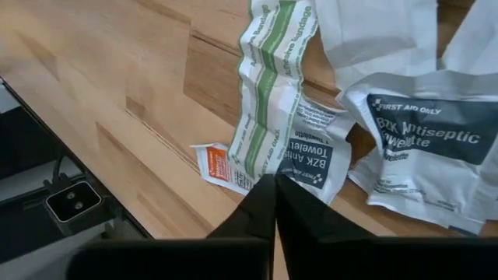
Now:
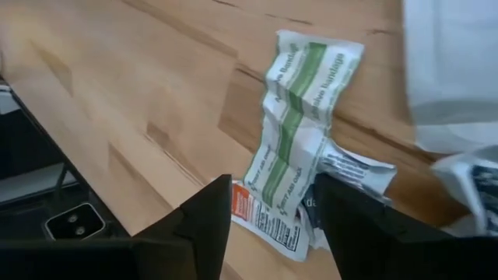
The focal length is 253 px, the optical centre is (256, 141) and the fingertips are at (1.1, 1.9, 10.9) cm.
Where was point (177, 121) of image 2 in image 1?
[149, 93]
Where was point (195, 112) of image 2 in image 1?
[165, 82]
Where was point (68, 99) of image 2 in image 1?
[56, 84]
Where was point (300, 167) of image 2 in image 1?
[278, 129]
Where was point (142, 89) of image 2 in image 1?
[117, 65]
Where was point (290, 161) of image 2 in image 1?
[268, 125]
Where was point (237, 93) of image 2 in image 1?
[194, 59]
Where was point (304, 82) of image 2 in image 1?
[275, 40]
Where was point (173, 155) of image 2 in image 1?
[150, 124]
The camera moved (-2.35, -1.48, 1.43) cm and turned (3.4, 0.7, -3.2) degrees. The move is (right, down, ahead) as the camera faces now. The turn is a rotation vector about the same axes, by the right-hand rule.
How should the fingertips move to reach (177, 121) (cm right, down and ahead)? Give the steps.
In image 1: (149, 93)
Lens distortion: small
Corrected for the turn = (149, 93) rotated by (-3.4, -0.7, 3.2) degrees = (149, 102)
Disparity in x = 149 - 177 = -28 px
Pixels from centre = 149 - 256 = -107 px
Depth = (focal length * move right - pixels from centre * move ahead) / disparity = (253 * (-2.35) - (-107) * 1.43) / (-28) = (-594.55 - (-153.01)) / (-28) = -441.54 / (-28) = 15.8 cm
Right of the camera = (x - centre x) * depth / focal length = (177 - 256) * 15.8 / 253 = -4.9 cm
Down from the camera = (y - centre y) * depth / focal length = (121 - 141) * 15.8 / 253 = -1.2 cm
Offset = (right, down, depth) - fingertips = (-4.9, -1.2, 15.8) - (1.1, 1.9, 10.9) = (-6.0, -3.1, 4.9) cm
Would the fingertips close on that exact spot? no
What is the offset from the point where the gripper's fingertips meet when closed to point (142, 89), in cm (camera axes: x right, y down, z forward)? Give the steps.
In image 1: (117, 65)
Lens distortion: small
Corrected for the turn = (117, 65) rotated by (-3.4, -0.7, 3.2) degrees = (119, 73)
Disparity in x = 119 - 142 = -23 px
Pixels from centre = 119 - 256 = -137 px
Depth = (focal length * move right - pixels from centre * move ahead) / disparity = (253 * (-2.35) - (-137) * 1.43) / (-23) = (-594.55 - (-195.91)) / (-23) = -398.64 / (-23) = 17.3 cm
Right of the camera = (x - centre x) * depth / focal length = (142 - 256) * 17.3 / 253 = -7.8 cm
Down from the camera = (y - centre y) * depth / focal length = (89 - 141) * 17.3 / 253 = -3.6 cm
Offset = (right, down, depth) - fingertips = (-7.8, -3.6, 17.3) - (1.1, 1.9, 10.9) = (-8.9, -5.5, 6.4) cm
Would the fingertips close on that exact spot? no
